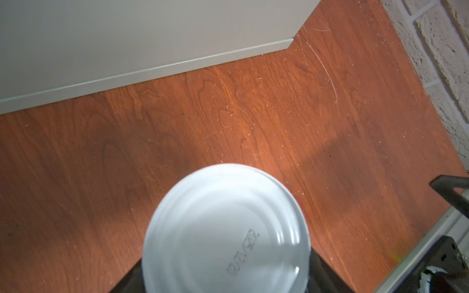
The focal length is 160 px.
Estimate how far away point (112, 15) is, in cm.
13.1
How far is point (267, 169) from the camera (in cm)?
24.2
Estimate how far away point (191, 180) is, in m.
0.074
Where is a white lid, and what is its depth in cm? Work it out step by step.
Pixel: (227, 239)
Edges: (148, 228), (307, 228)
Size in pixels = 307 - 148 = 159 px
True size ≈ 7.2 cm
Depth = focal length · true size / size in pixels = 160 · 7.2 / 159 = 7.2 cm
